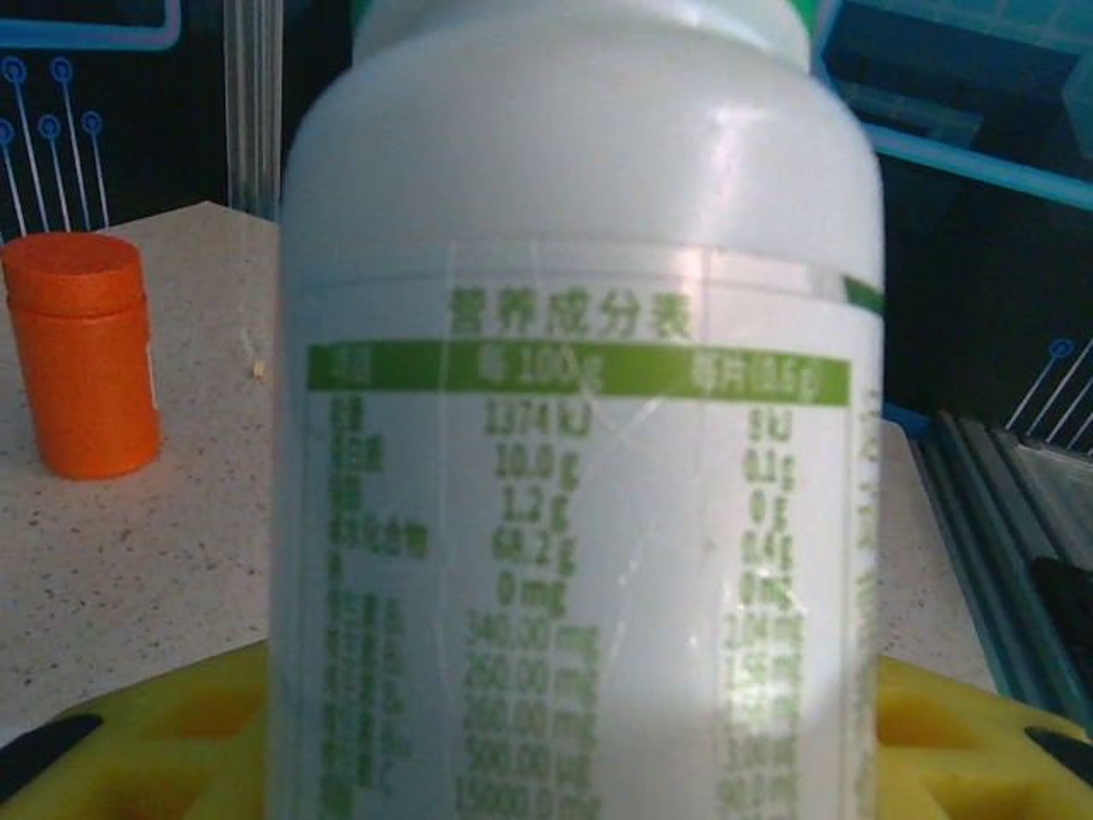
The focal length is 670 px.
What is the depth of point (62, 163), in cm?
51.5
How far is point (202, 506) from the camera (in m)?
0.326
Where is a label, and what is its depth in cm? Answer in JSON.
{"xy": [586, 550], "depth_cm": 4.5}
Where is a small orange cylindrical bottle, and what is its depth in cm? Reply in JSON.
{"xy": [77, 303], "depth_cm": 27.8}
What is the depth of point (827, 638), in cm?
4.9
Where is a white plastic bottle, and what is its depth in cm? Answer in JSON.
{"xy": [578, 385], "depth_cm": 4.5}
